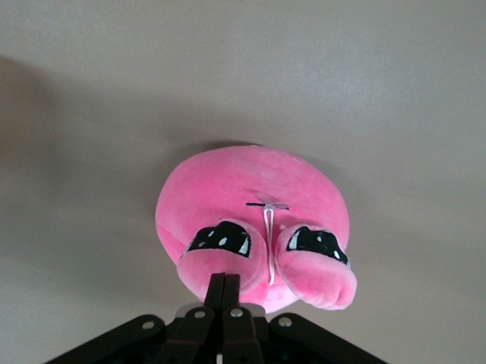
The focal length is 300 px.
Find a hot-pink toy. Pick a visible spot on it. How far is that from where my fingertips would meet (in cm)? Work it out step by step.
Where the fingertips would meet: pixel (225, 290), depth ≈ 16.4 cm
Hot-pink toy: pixel (250, 211), depth ≈ 22.0 cm
Forward = object depth - fingertip depth = 22.0 - 16.4 = 5.6 cm
Right of the fingertips ≈ 1.5 cm
Down from the fingertips ≈ -3.8 cm
Straight-line distance = √(forward² + right² + down²) = √(5.6² + 1.5² + (-3.8)²) = 6.9 cm
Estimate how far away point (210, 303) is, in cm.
12.7
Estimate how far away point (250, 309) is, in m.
0.134
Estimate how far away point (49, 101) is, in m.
0.330
